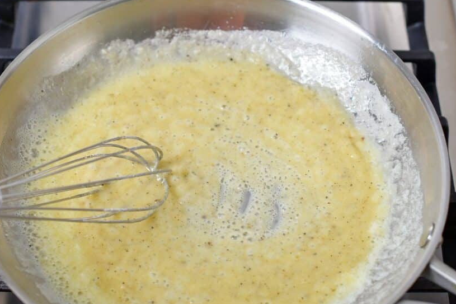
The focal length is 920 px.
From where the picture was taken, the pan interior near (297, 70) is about 57.8 cm away.
